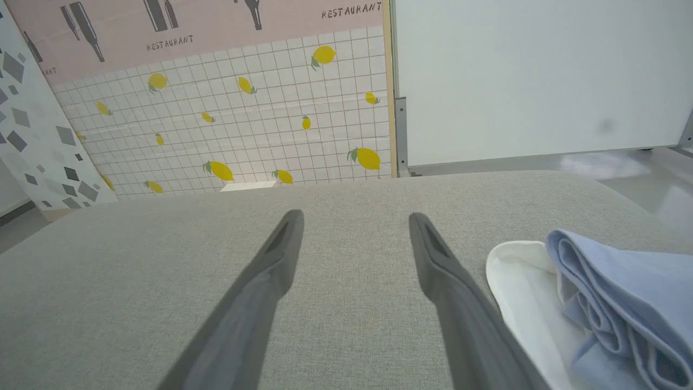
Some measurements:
between pixel column 605, row 188 and pixel column 265, row 179 which is further from camera
Answer in a sentence.
Ranking pixel column 605, row 188 and pixel column 265, row 179 by depth, the farther comes out as pixel column 265, row 179.
Measure the straight-line distance from pixel column 150, row 272 to pixel column 309, row 31. Roughly is fine. Answer in a sentence.
The actual distance between pixel column 150, row 272 and pixel column 309, row 31 is close to 77cm.
I wonder if pixel column 265, row 39 is further away from the camera than pixel column 391, row 267. Reply YES or NO.
YES.
Is pixel column 629, row 141 at less than 240cm from the camera? Reply YES or NO.
YES.
Which has the lower depth value, pixel column 309, row 31 or pixel column 150, row 272? Answer in a sentence.
Between pixel column 309, row 31 and pixel column 150, row 272, the one closer to the camera is pixel column 150, row 272.
Can you estimate how far pixel column 605, row 188 is from pixel column 265, row 179? Roughly is fine. Answer in a sentence.
Taking depth into account, pixel column 265, row 179 and pixel column 605, row 188 are 100cm apart.
